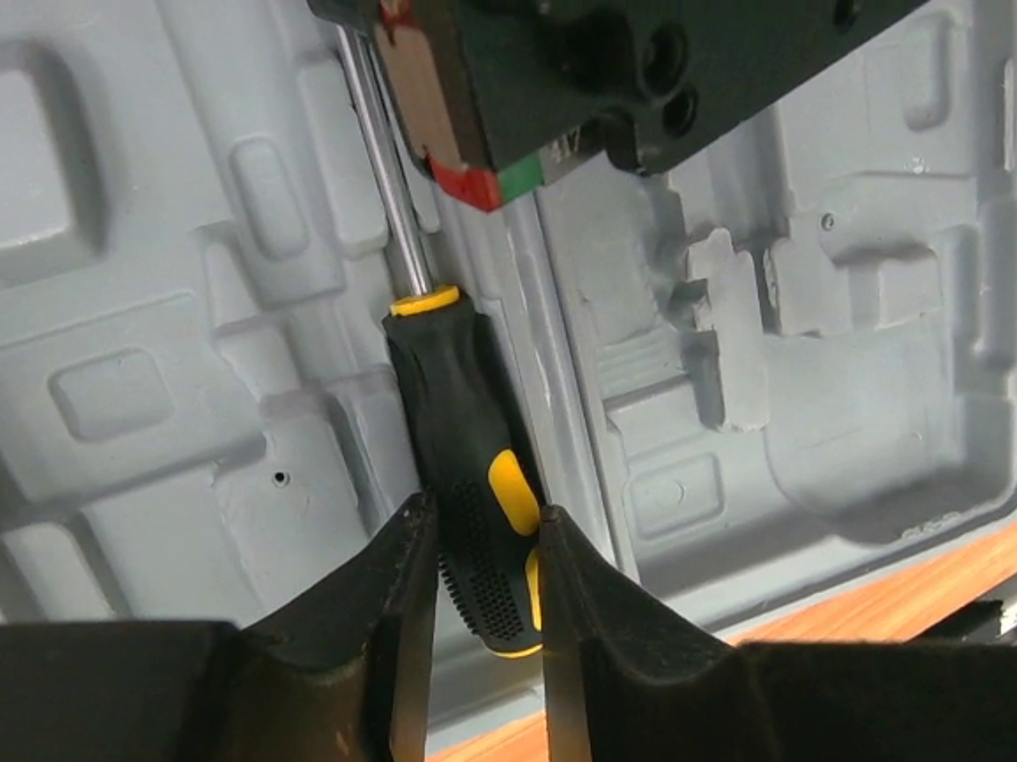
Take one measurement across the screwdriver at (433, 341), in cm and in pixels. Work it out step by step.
True size ≈ 2.0 cm
Endpoints: (389, 352), (487, 328)
Apparent size = √((487 - 389)² + (352 - 328)²) = 101 px
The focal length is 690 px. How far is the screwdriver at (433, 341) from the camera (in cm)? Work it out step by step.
Distance from the camera = focal length · true size / apparent size = 690 · 2.0 / 101 = 13.7 cm
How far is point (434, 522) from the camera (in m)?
0.134
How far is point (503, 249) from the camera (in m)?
0.134
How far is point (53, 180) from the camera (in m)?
0.114
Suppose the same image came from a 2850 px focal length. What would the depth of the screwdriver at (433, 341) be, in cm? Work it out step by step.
Distance from the camera = focal length · true size / apparent size = 2850 · 2.0 / 101 = 56.4 cm
